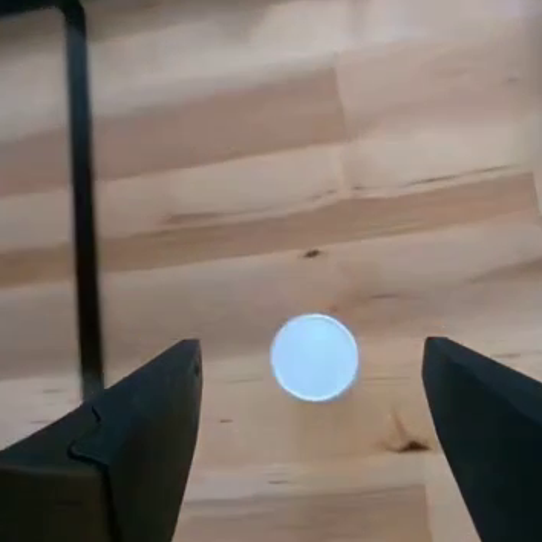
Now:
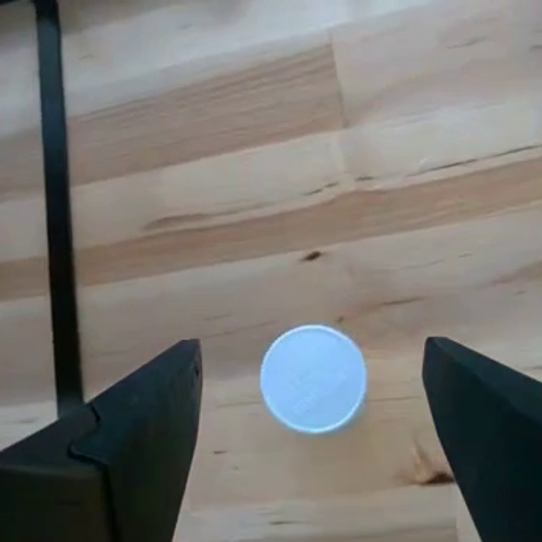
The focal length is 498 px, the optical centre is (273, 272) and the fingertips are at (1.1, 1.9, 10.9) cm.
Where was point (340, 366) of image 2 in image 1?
[335, 349]
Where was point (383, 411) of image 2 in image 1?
[370, 387]
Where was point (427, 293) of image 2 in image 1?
[411, 289]
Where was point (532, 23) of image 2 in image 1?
[508, 59]
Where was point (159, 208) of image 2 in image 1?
[177, 206]
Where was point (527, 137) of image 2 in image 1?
[500, 158]
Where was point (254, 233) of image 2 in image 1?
[262, 231]
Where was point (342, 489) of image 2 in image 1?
[331, 453]
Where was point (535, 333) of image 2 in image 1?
[500, 326]
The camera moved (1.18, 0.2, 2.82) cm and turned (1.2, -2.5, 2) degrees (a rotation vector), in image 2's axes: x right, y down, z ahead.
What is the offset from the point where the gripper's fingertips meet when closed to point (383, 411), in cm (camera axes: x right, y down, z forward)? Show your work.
Same point in image 1: (370, 387)
Lens distortion: small, but the shift is too small to rely on once the turn is undone
Depth ≈ 18.2 cm
Right of the camera = (x - centre x) × depth / focal length = (383 - 273) × 18.2 / 498 = 4.0 cm
Down from the camera = (y - centre y) × depth / focal length = (411 - 272) × 18.2 / 498 = 5.1 cm
Offset = (right, down, depth) - fingertips = (4.0, 5.1, 18.2) - (1.1, 1.9, 10.9) = (2.9, 3.2, 7.3) cm
Between the fingers? no
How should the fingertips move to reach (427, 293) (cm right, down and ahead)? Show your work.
Same point in image 1: (411, 289)
Lens distortion: small
With the camera's turn undone = (411, 289) rotated by (-1.2, 2.5, -2) degrees = (436, 294)
Disparity in x = 436 - 427 = 9 px, too small to triangulate
Depth ≈ 18.6 cm
Right of the camera = (x - centre x) × depth / focal length = (427 - 273) × 18.6 / 498 = 5.8 cm
Down from the camera = (y - centre y) × depth / focal length = (293 - 272) × 18.6 / 498 = 0.8 cm
Offset = (right, down, depth) - fingertips = (5.8, 0.8, 18.6) - (1.1, 1.9, 10.9) = (4.7, -1.1, 7.7) cm
Between the fingers? no
